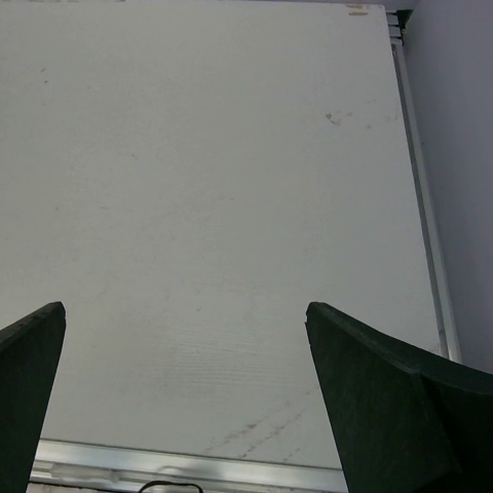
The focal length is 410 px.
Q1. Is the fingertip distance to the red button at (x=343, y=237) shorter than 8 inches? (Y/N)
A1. not visible

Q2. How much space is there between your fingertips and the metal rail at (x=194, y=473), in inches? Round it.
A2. ~12 inches

